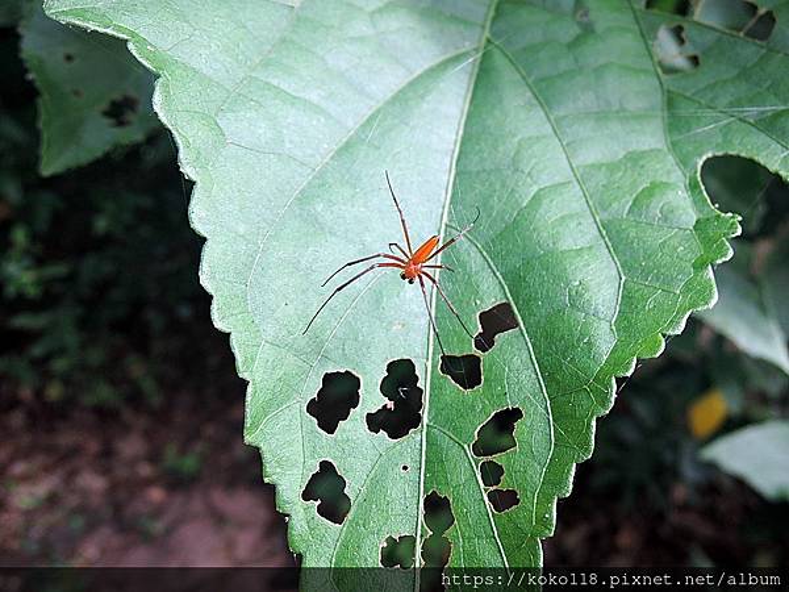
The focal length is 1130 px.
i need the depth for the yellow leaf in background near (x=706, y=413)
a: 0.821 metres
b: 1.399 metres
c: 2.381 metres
a
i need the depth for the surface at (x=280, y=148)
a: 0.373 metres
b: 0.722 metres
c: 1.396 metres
a
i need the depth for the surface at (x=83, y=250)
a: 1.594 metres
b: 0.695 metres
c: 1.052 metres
c
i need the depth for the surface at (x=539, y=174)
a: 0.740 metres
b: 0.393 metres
b
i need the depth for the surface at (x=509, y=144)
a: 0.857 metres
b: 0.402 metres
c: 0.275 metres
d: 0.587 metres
b
